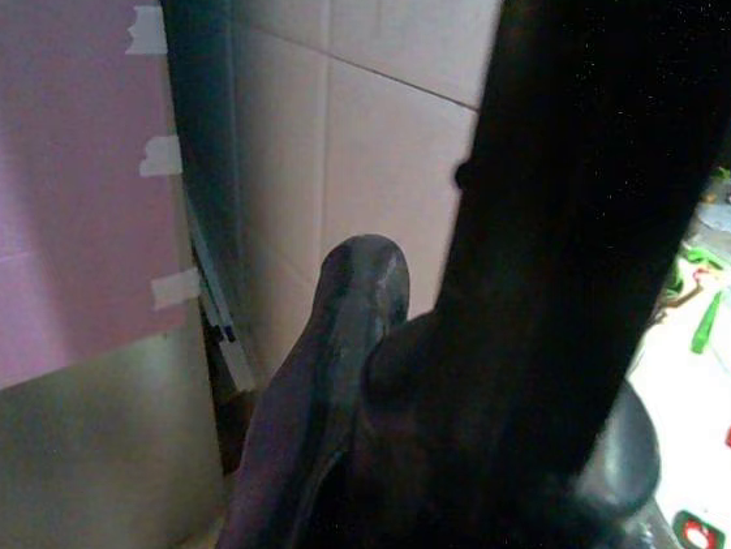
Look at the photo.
<question>What's the range from the camera to the surface at (473, 432)?</question>
<answer>2.3 inches</answer>
<question>How far is the surface at (24, 97) from me, looking through this camera?</question>
<answer>15.6 inches</answer>
<question>The surface at (176, 398) or the surface at (480, 64): which one is farther away from the camera?</question>
<answer>the surface at (176, 398)</answer>
<question>So how far is the surface at (24, 97) from the surface at (176, 398)?</question>
<answer>15.1 inches</answer>
<question>Which one is more distant from the lens: the surface at (473, 240) or the surface at (168, 380)?</question>
<answer>the surface at (168, 380)</answer>
<question>depth of the surface at (428, 64)</question>
<answer>12.8 inches</answer>
<question>What's the 3D distance the surface at (473, 240) to the surface at (428, 64)?</question>
<answer>11.8 inches</answer>
<question>Now find how far the surface at (480, 64) is from the surface at (473, 432).</question>
<answer>10.8 inches</answer>
